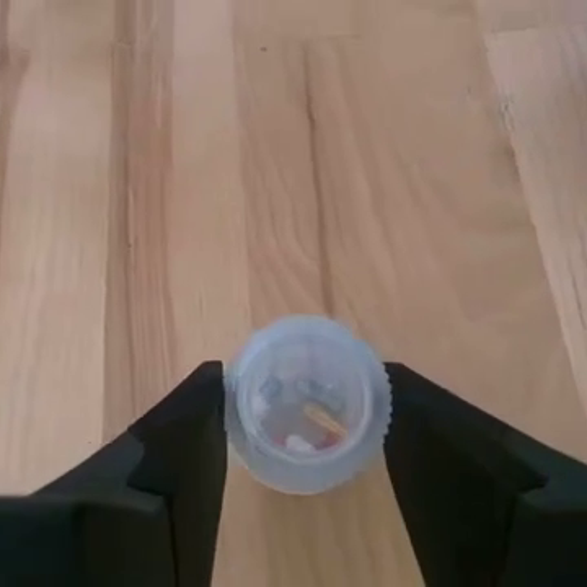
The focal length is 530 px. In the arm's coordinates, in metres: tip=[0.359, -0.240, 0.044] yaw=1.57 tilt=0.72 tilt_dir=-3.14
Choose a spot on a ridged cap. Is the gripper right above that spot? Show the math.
Ridged cap: pixel (307, 405)
Spot straight below the gripper: (301, 391)
Offset right in the image ≈ 0.000 m
Offset up in the image ≈ -0.005 m
Image right, in the arm's axes = (cos(yaw), sin(yaw)) = (cos(1.57), sin(1.57)) = (0.001, 1.000)
Image up, in the arm's axes = (-sin(yaw), cos(yaw)) = (-1.000, 0.001)
Move = offset right × image right + offset up × image up = 0.000 × (0.001, 1.000) + (-0.005) × (-1.000, 0.001) = (0.005, 0.000) m
Goal = tip + move = (0.359, -0.240) + (0.005, 0.000) = (0.364, -0.240) m
Length of the move = √(0.005² + 0.000²) = 0.005 m
Lined up (within 0.02 m)? 0.005 < 0.02, so yes
